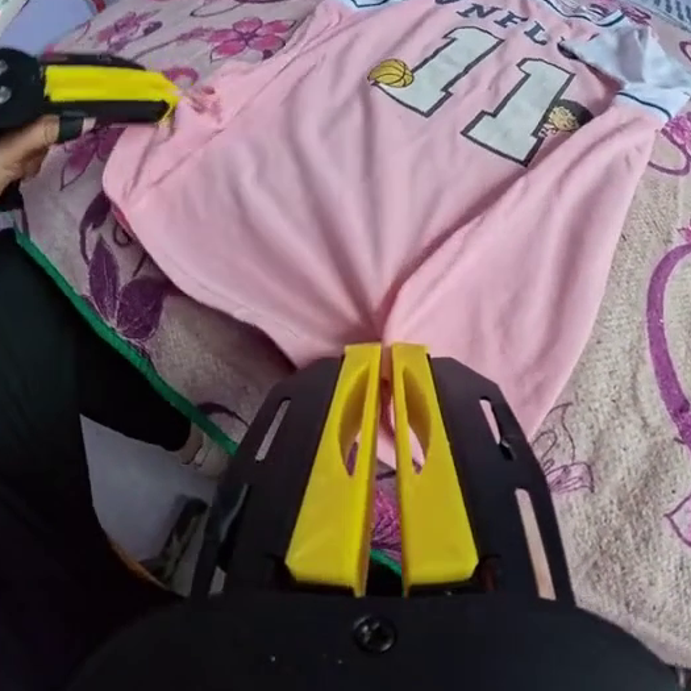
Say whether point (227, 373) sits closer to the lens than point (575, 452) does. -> no
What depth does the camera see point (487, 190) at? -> about 269 millimeters
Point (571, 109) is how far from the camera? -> about 303 millimeters
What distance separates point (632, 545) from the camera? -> about 170 millimeters
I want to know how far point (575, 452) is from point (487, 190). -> about 206 millimeters
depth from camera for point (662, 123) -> about 276 millimeters
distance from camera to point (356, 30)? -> about 373 millimeters
